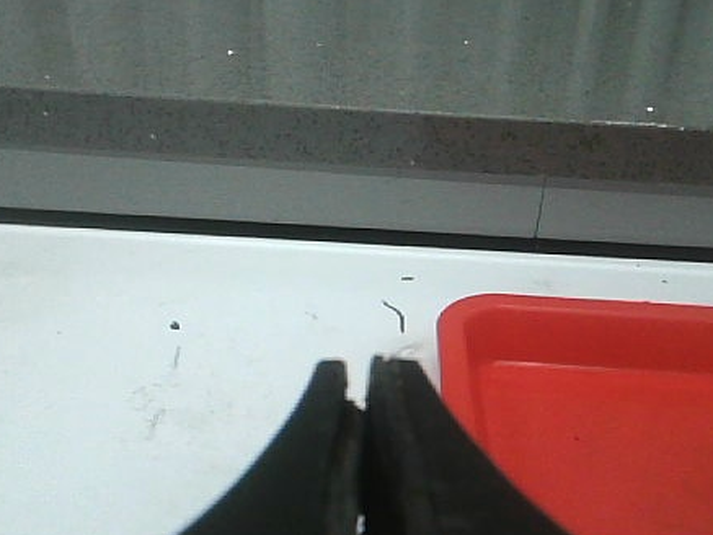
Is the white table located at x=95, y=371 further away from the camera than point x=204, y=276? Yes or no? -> no
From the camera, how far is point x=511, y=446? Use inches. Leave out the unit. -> 14.9
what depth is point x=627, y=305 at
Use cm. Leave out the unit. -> 43.1
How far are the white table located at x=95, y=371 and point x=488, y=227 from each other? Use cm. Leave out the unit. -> 27.6
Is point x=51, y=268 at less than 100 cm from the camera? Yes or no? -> yes
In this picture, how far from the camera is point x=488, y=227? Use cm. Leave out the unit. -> 55.3
